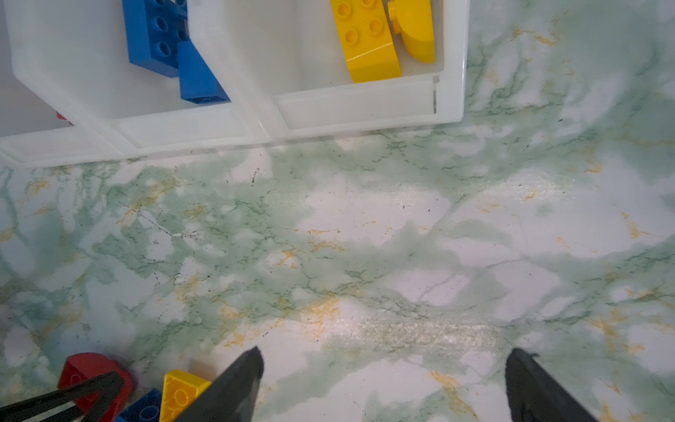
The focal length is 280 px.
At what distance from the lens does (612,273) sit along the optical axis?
153 millimetres

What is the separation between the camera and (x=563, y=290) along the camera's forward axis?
0.536 ft

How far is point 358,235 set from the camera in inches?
8.25

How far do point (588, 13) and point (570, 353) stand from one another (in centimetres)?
19.8

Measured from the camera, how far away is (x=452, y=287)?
18.8cm

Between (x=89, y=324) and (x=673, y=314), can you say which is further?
(x=89, y=324)

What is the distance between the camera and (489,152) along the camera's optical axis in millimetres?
173

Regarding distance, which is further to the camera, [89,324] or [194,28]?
[89,324]

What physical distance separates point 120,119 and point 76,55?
37 mm

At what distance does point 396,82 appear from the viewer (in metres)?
0.15

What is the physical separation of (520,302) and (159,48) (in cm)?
29.5

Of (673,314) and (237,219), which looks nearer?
(673,314)

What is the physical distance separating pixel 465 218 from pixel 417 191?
0.118 feet

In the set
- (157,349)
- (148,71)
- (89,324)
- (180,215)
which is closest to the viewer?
(148,71)

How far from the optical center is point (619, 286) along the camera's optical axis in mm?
152

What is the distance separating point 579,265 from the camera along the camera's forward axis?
15.9cm

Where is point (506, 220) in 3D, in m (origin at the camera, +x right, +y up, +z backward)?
(0.111, -0.006, -0.172)

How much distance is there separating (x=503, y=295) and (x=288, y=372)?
0.574 feet

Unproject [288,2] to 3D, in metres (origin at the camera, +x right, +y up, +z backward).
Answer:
(-0.032, 0.131, -0.195)

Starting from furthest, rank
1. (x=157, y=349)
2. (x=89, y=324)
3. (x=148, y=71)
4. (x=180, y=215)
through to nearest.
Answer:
(x=89, y=324) → (x=157, y=349) → (x=180, y=215) → (x=148, y=71)

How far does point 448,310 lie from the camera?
0.19m

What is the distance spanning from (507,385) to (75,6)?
0.29 meters

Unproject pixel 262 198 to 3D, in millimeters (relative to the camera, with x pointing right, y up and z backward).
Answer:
(-57, 10, -236)
